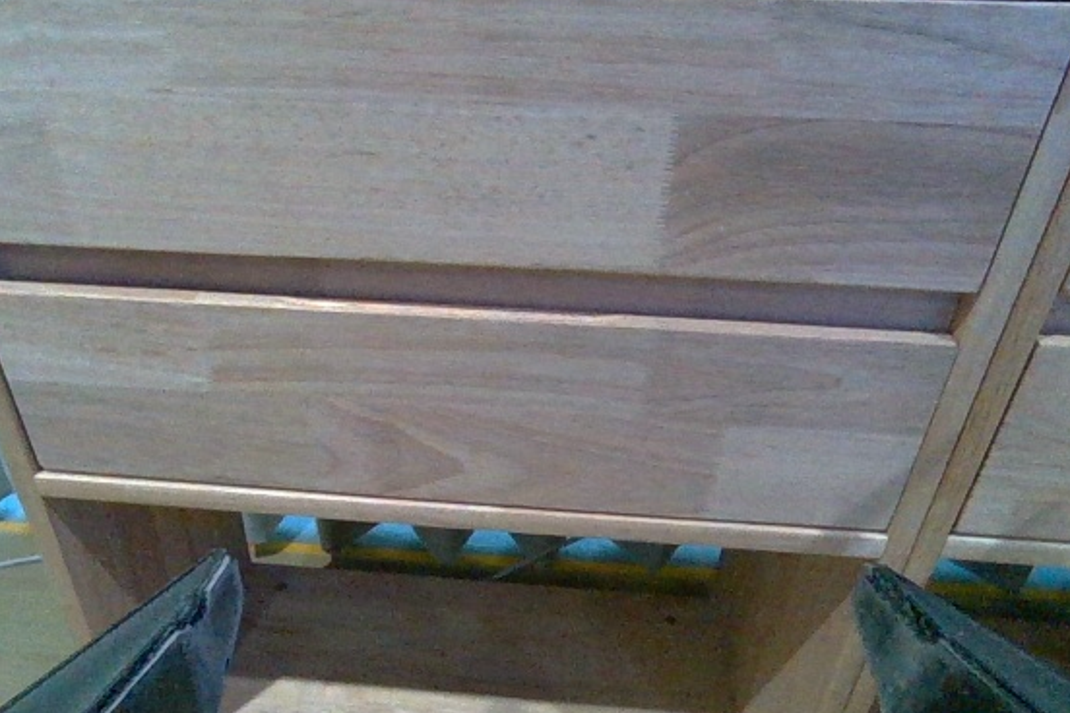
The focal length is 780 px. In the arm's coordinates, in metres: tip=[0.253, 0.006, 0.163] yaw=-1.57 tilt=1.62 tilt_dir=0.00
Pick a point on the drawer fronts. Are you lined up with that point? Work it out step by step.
Drawer fronts: at (439, 403)
Where the gripper would land, going straight down: below the picture
Error right in the picture ≈ -0.027 m
Error up in the picture ≈ 0.322 m
Picture right, in the arm's axes = (cos(yaw), sin(yaw)) = (cos(-1.57), sin(-1.57)) = (0.001, -1.000)
Picture up, in the arm's axes = (-sin(yaw), cos(yaw)) = (1.000, 0.001)
Move = error right × picture right + error up × picture up = -0.027 × (0.001, -1.000) + 0.322 × (1.000, 0.001) = (0.322, 0.027) m
New position = tip + move = (0.253, 0.006) + (0.322, 0.027) = (0.575, 0.033) m
Distance to move = √(0.322² + 0.027²) = 0.323 m
Lined up (within 0.02 m)? 0.323 ≥ 0.02, so no
